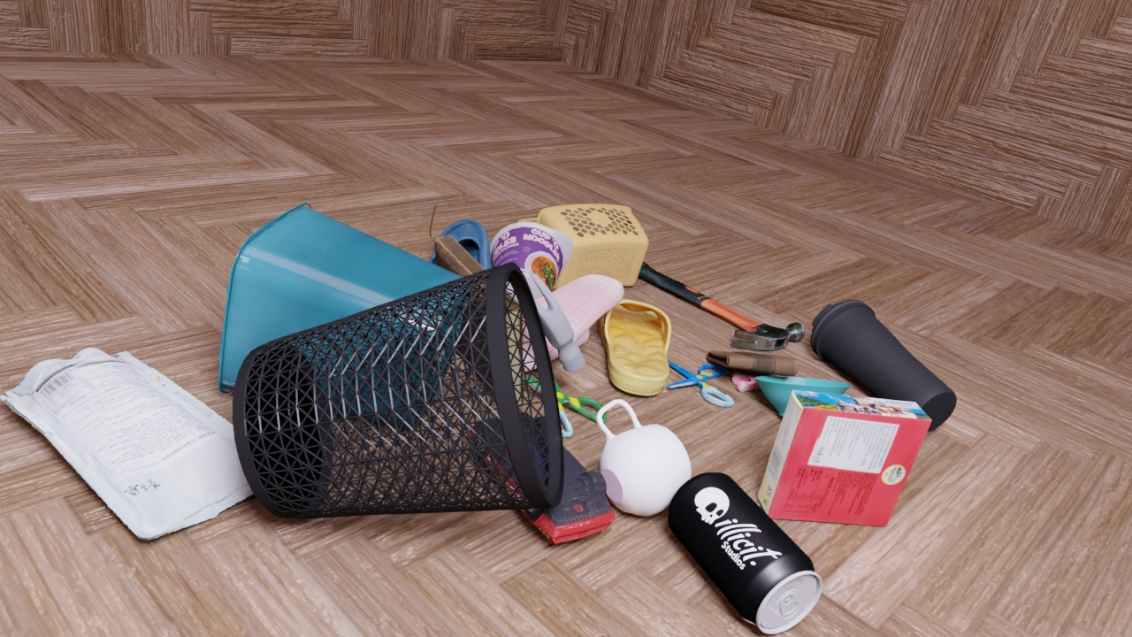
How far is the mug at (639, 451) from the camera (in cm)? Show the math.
Opposite edges: (626, 401), (626, 513)
True span parallel to the image plane ≈ 11.6 cm
Apparent span = 513 − 401 = 112 px
Focal length ≈ 810 px
Depth = focal length × true span ÷ apparent span = 810 × 11.6 ÷ 112 = 83.9 cm
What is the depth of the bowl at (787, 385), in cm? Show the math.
Opposite edges: (757, 384), (850, 386)
True span parallel to the image plane ≈ 12.1 cm
Apparent span = √((850 − 757)² + (386 − 384)²) = 93 px
Depth = focal length × true span ÷ apparent span = 810 × 12.1 ÷ 93 = 105.4 cm
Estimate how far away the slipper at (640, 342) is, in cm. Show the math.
Opposite edges: (635, 300), (635, 396)
True span parallel to the image plane ≈ 13.6 cm
Apparent span = 396 − 300 = 96 px
Depth = focal length × true span ÷ apparent span = 810 × 13.6 ÷ 96 = 114.8 cm
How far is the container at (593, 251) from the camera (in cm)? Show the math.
Opposite edges: (531, 220), (638, 220)
True span parallel to the image plane ≈ 18.1 cm
Apparent span = 638 − 531 = 107 px
Depth = focal length × true span ÷ apparent span = 810 × 18.1 ÷ 107 = 137.0 cm
